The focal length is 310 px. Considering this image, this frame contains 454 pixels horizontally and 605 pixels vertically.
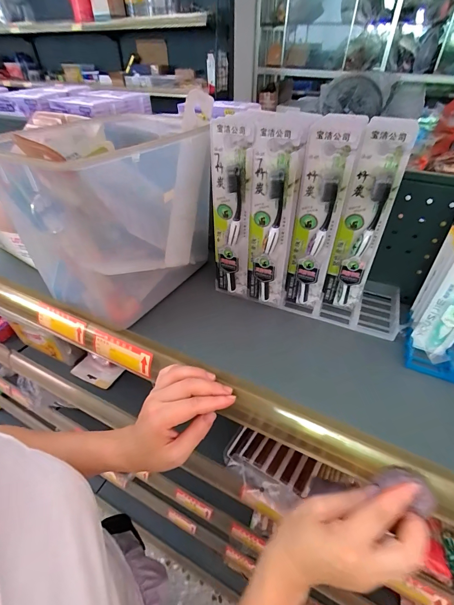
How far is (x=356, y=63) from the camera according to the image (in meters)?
2.09

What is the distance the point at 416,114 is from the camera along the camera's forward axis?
7.027 feet

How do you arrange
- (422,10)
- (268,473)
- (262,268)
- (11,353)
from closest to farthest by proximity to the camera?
(262,268) < (268,473) < (11,353) < (422,10)

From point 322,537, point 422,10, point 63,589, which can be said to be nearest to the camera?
point 63,589

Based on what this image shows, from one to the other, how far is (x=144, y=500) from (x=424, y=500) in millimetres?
901

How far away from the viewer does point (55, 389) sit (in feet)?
2.18

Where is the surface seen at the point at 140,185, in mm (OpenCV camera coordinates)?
(-122, -164, 428)

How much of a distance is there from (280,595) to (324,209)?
38.3cm

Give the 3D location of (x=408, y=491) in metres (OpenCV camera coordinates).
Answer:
(0.156, 0.162, 0.262)

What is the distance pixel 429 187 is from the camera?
1.256 ft

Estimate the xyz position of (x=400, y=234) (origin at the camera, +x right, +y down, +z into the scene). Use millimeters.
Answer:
(246, -96, 434)

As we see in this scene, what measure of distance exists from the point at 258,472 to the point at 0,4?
237.0cm

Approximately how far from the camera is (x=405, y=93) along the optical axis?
78.52 inches

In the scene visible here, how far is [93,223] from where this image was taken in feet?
1.25

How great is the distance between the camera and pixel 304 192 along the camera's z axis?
357mm

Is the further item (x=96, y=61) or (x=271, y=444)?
(x=96, y=61)

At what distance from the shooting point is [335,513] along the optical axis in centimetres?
27.7

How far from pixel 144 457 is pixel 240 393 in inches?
4.67

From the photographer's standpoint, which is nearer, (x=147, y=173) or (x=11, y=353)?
(x=147, y=173)

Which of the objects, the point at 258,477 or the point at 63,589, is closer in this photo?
the point at 63,589

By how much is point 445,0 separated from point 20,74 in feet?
8.66

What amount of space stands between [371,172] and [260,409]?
28.8 centimetres

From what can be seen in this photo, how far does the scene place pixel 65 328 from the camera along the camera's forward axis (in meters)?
0.44
